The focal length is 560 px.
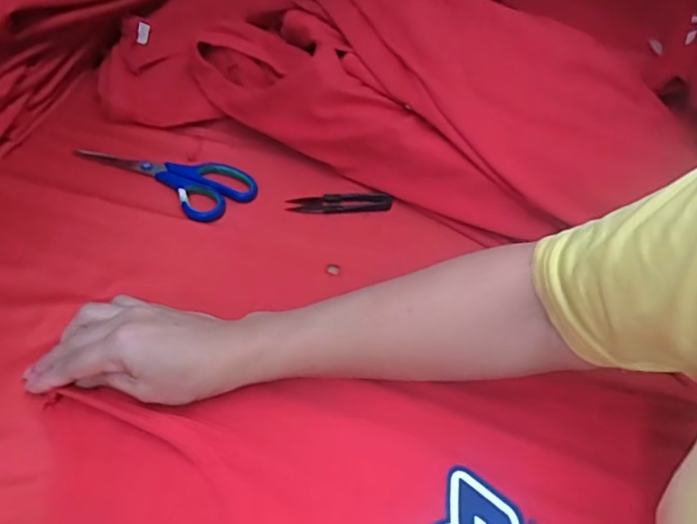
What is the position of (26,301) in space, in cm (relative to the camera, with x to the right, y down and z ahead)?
(-25.4, 3.1, 44.0)

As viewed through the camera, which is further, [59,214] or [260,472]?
[59,214]

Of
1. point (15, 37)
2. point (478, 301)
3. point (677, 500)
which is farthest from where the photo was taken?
point (15, 37)

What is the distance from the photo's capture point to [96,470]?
14.04 inches

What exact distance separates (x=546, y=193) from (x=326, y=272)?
0.209 m

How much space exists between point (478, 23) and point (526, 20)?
51mm

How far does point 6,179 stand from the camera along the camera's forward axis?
52.9 cm

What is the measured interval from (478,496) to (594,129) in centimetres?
34.6

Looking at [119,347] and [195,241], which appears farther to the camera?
[195,241]

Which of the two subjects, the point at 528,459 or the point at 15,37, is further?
the point at 15,37

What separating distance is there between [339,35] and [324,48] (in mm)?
27

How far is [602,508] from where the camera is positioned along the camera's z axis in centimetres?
36.5

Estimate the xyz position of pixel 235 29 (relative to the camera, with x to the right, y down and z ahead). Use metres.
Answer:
(-0.121, -0.247, 0.594)

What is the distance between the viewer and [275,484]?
1.178ft

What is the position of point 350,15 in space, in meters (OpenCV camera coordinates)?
(0.002, -0.261, 0.591)

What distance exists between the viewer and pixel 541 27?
1.867ft

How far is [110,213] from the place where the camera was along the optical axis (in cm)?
51.1

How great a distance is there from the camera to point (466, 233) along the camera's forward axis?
1.746 ft

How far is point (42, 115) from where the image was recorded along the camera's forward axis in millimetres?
581

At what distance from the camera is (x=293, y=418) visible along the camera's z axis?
0.379 m

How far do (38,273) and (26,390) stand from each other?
0.115 meters

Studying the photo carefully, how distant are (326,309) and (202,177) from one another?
0.777ft

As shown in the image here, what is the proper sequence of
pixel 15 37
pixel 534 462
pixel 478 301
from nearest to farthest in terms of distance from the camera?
pixel 478 301
pixel 534 462
pixel 15 37
